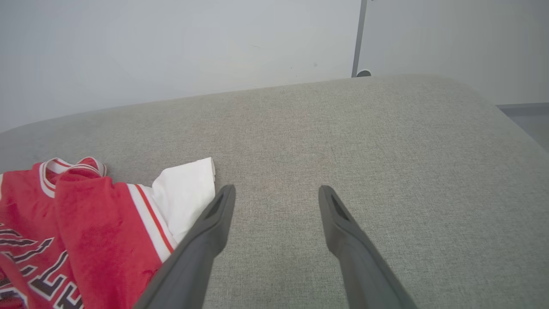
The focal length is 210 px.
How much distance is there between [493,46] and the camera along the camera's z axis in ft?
1.809

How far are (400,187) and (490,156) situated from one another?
0.406 ft

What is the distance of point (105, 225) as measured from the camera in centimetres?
19.1

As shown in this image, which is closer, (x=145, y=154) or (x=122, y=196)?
(x=122, y=196)

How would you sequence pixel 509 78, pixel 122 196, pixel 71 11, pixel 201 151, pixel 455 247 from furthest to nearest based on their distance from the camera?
1. pixel 509 78
2. pixel 71 11
3. pixel 201 151
4. pixel 122 196
5. pixel 455 247

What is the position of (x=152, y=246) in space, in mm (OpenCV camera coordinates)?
(-111, 67, 189)

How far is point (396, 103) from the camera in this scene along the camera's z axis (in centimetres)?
31.4

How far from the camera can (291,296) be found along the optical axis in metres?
0.169

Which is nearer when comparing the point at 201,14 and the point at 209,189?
the point at 209,189

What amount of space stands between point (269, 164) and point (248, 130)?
0.076m

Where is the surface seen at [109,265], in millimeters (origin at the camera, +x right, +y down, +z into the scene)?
(-144, 82, 178)

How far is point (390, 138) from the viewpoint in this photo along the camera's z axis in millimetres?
262

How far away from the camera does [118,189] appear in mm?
212

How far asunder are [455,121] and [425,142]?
0.232ft

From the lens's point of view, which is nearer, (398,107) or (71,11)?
(398,107)

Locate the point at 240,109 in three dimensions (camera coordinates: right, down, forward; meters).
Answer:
(-0.057, -0.101, 0.345)

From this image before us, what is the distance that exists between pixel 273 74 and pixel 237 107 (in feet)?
0.913

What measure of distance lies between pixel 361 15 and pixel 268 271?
0.589m

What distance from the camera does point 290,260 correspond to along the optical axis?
184 mm

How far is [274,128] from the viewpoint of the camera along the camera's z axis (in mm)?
296

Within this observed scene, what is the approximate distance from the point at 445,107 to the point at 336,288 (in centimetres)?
30.2

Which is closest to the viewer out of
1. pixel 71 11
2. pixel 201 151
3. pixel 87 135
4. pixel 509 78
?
pixel 201 151

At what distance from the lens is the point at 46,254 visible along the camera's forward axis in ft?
0.650
